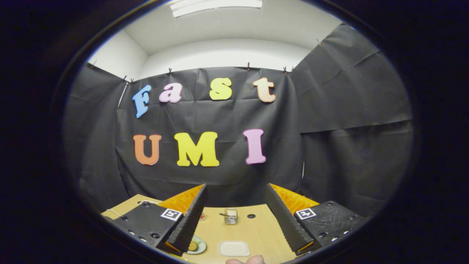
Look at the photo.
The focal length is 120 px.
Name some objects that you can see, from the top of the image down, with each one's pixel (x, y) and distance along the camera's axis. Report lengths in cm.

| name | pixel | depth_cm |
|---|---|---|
| colorful foam letter | [262, 84] | 97.9 |
| colorful foam letter | [221, 90] | 95.9 |
| colorful foam letter | [172, 93] | 90.8 |
| black curtain | [166, 105] | 89.7 |
| colorful foam letter | [139, 139] | 81.0 |
| colorful foam letter | [205, 147] | 90.7 |
| colorful foam letter | [255, 156] | 92.1 |
| clear glass container | [231, 216] | 53.3 |

